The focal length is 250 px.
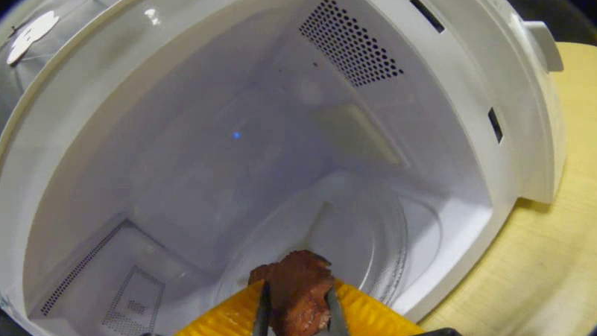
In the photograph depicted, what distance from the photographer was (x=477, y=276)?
131mm

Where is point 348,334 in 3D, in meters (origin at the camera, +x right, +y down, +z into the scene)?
(0.021, 0.074, 0.071)

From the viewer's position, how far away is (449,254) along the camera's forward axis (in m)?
0.13

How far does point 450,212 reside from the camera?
16.0cm

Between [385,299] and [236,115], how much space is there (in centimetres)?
28.9

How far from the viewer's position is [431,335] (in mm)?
55

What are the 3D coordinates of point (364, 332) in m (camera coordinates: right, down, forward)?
(0.028, 0.075, 0.072)

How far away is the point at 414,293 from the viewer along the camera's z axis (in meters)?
0.13

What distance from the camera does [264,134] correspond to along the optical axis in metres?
0.32

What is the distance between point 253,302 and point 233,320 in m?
0.02

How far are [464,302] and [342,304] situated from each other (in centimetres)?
11.6

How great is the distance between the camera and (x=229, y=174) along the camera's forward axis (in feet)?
1.06

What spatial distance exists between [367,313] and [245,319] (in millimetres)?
57

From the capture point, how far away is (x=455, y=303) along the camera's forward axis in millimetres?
126

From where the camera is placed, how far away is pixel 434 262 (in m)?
0.14

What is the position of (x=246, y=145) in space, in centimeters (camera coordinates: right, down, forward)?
(-7.1, -3.6, 32.1)

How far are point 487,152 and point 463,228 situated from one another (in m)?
0.07
